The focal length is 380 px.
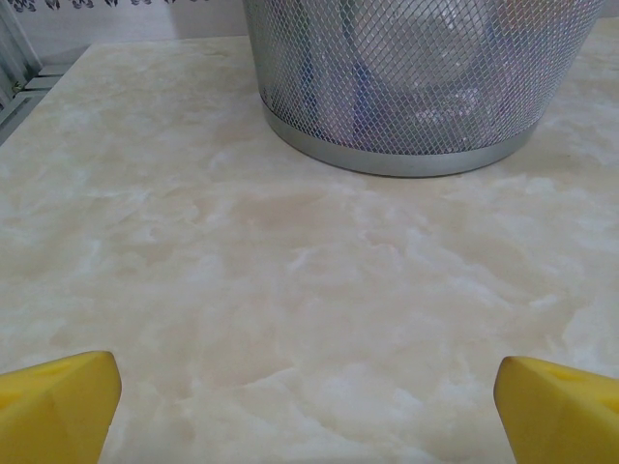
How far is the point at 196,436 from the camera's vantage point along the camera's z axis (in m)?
0.145

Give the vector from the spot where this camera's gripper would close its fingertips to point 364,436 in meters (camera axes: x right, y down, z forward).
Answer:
(0.022, 0.042, 0.049)

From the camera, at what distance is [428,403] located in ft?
0.489

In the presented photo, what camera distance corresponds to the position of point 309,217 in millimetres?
220

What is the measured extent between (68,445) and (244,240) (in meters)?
0.141

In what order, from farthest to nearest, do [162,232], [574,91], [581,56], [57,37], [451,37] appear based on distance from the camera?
[57,37]
[581,56]
[574,91]
[162,232]
[451,37]

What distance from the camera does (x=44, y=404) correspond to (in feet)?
0.227

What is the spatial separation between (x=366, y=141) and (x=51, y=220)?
0.196m

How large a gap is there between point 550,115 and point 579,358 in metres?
0.196

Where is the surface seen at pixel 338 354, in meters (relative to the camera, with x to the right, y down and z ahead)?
(0.016, 0.052, 0.165)

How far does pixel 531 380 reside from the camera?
0.265 feet

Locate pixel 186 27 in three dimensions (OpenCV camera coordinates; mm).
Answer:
(-124, -220, 399)

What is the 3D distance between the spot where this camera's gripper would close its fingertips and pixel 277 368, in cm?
7.2

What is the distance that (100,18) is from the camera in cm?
39.0

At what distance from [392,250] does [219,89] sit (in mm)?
221

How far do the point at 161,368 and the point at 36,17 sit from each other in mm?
420

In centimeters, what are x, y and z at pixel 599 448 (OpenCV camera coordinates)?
(5.0, 3.6, 6.4)

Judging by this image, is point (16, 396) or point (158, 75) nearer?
point (16, 396)

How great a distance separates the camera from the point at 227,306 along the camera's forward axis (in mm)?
183

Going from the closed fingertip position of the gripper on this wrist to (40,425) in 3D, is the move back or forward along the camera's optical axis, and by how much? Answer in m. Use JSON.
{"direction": "back", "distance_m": 0.025}

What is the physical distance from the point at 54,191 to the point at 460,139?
25.9 cm

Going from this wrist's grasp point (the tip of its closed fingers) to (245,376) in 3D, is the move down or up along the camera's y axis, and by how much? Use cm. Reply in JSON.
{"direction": "down", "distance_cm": 2.5}

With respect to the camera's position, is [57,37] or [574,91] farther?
[57,37]

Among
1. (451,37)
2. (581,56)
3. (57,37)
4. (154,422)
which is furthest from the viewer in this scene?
(57,37)

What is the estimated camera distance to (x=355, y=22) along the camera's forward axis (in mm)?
176

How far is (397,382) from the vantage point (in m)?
0.155

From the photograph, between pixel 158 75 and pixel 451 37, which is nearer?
pixel 451 37
